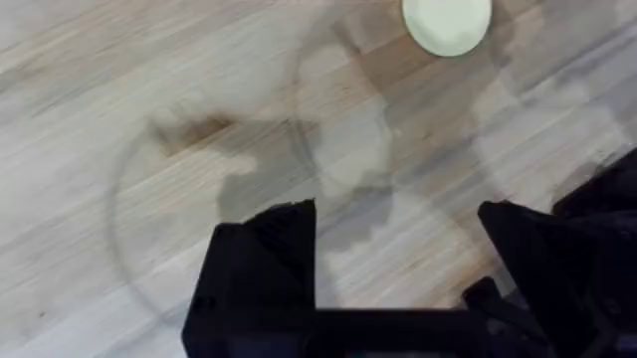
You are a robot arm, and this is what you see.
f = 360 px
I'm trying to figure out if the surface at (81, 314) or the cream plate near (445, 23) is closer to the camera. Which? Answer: The surface at (81, 314).
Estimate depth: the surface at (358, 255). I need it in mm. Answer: 425 mm.
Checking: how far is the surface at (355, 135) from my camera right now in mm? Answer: 417 mm.
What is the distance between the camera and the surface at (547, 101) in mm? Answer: 474 mm.
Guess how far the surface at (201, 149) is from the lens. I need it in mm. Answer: 379 mm.
